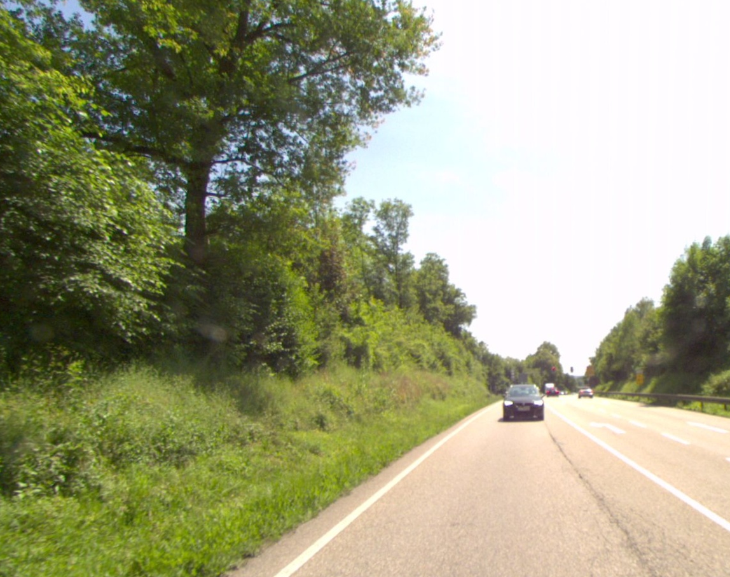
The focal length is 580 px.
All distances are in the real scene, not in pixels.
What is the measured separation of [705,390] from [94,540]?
35.0 meters

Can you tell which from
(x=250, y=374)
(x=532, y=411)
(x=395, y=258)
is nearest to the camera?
(x=250, y=374)

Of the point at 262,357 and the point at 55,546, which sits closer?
the point at 55,546

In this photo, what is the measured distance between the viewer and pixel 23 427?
6675mm

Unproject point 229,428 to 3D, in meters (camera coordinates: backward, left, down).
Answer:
(-10.98, 2.29, 2.55)

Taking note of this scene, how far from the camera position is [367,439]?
629 inches

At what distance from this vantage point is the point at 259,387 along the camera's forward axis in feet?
52.0

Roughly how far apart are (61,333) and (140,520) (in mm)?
4342

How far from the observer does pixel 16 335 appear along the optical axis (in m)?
9.94

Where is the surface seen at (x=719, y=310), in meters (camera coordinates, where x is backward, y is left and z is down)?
(-37.03, -25.17, 1.16)

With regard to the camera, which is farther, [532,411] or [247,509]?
[532,411]

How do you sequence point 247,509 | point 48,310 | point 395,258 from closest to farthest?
point 247,509 → point 48,310 → point 395,258

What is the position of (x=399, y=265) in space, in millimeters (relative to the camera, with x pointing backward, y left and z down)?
(-50087, -3398, -1774)

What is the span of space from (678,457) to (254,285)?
42.7ft

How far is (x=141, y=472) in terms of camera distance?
326 inches

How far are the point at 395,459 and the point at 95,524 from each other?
6564mm

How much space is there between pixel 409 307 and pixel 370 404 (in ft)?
96.9

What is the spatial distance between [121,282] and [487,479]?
252 inches

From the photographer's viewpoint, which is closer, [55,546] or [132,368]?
[55,546]

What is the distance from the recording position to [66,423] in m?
8.39

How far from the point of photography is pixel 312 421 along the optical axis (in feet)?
49.5

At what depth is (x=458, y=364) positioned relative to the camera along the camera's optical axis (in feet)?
190

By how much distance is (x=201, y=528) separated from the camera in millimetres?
6594
